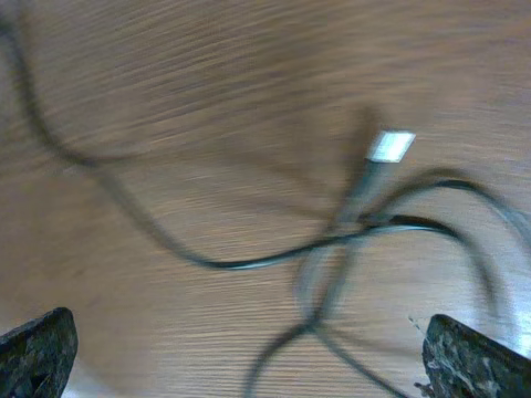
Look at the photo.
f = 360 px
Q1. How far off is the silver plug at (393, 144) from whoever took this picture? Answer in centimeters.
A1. 15.0 centimeters

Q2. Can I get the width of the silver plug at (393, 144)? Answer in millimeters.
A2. 13 millimeters

